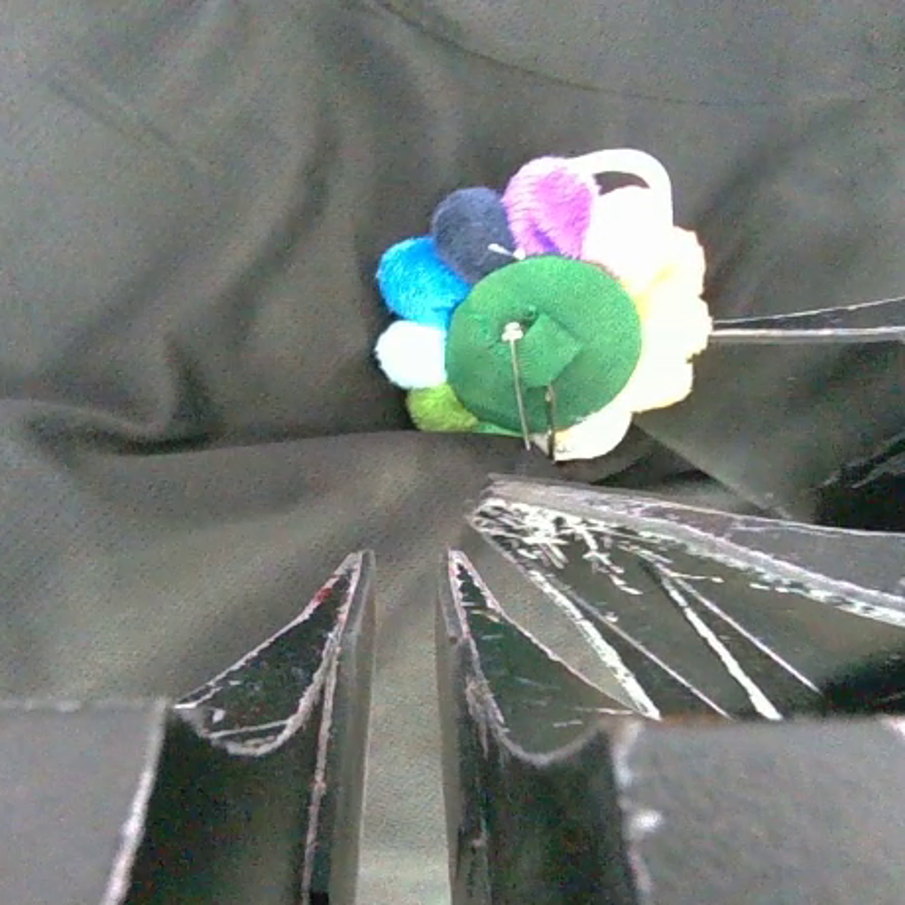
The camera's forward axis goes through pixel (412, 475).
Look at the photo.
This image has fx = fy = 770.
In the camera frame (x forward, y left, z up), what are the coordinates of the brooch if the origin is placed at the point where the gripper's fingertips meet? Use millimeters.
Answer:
(7, -29, 47)
